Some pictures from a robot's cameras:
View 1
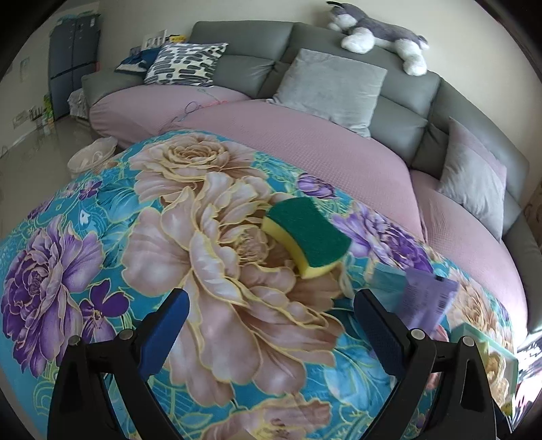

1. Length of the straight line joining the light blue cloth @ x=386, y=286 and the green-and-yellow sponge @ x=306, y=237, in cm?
Just about 10.3 cm.
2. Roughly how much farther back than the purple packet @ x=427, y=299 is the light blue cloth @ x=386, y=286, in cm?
Approximately 5.1 cm.
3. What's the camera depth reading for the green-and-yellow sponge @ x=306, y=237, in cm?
Depth: 22.2 cm.
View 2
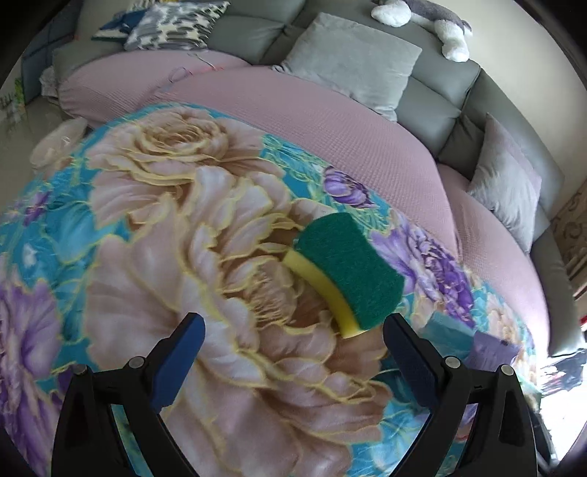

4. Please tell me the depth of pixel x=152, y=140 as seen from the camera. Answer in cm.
20.3 cm from the camera.
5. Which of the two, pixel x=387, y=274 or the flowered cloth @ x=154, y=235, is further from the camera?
Probably pixel x=387, y=274.
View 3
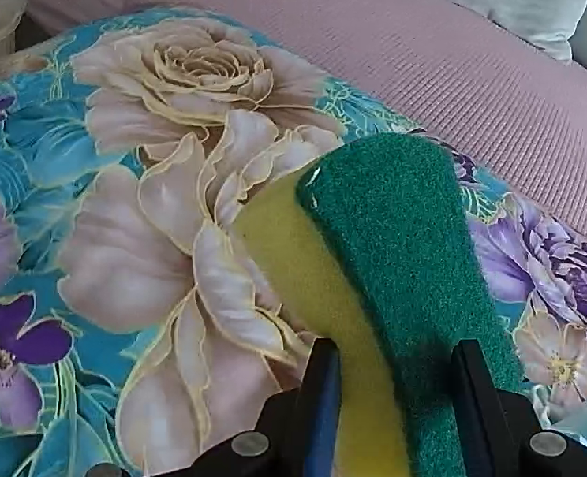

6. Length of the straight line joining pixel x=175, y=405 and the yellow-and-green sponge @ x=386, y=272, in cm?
They're about 15.2 cm apart.
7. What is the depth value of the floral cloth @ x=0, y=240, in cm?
I'd say 25.7 cm.
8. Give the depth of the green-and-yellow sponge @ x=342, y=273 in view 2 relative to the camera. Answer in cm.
Depth: 16.3 cm.
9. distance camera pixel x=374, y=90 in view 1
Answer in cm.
Its depth is about 59.6 cm.
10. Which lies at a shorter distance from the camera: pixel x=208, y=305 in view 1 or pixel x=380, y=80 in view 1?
Pixel x=208, y=305 in view 1 is closer to the camera.
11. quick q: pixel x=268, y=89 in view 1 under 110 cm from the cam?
Yes.
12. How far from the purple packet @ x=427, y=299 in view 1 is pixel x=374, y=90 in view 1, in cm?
Around 81.8 cm.
